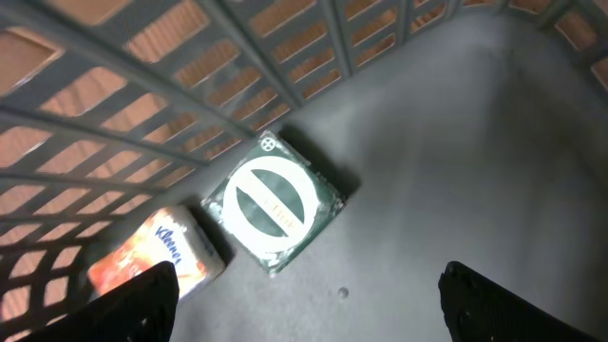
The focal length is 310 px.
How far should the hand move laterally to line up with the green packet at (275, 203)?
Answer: Best guess: 1.7 centimeters to the left.
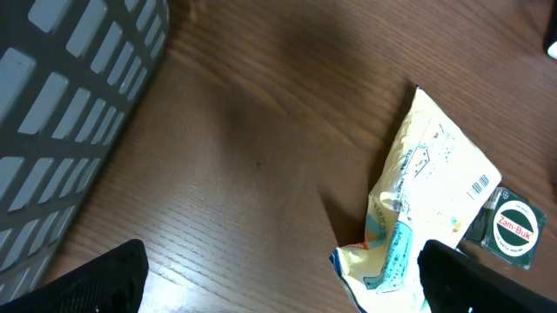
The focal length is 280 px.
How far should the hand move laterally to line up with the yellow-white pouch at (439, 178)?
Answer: Best guess: 14.2 centimeters to the right.
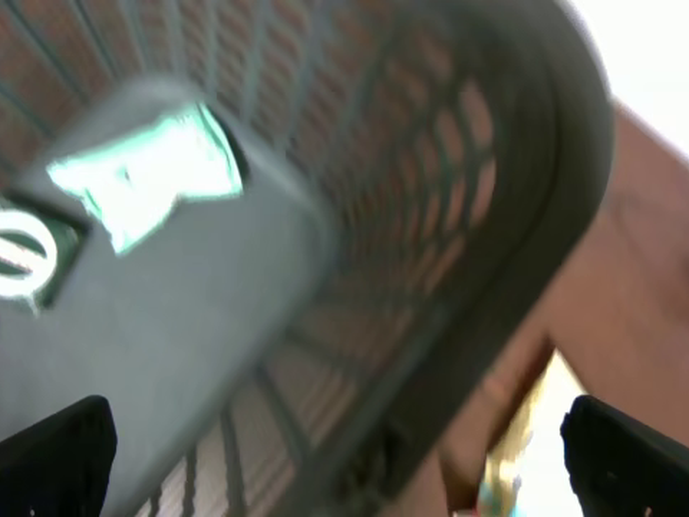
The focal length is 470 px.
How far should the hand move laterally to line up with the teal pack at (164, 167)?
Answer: Best guess: 12.6 centimeters to the left.
